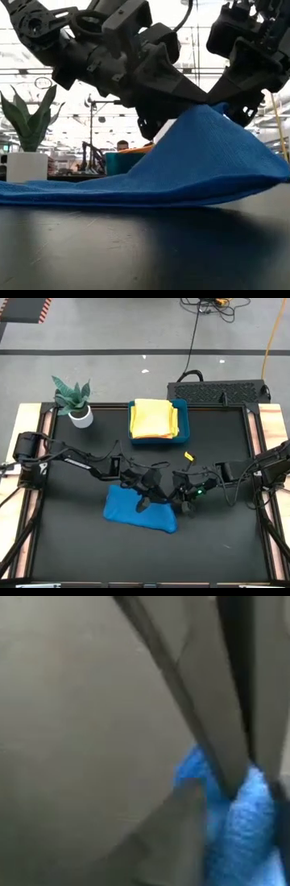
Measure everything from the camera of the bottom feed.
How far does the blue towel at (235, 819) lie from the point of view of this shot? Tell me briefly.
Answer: Approximately 9.9 centimetres.
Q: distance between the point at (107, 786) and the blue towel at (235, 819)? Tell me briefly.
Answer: It comes to 11.9 centimetres.
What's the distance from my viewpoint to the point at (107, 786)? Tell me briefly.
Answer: It's about 21.2 centimetres away.
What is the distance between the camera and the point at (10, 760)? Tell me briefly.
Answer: Close to 20.3 centimetres.
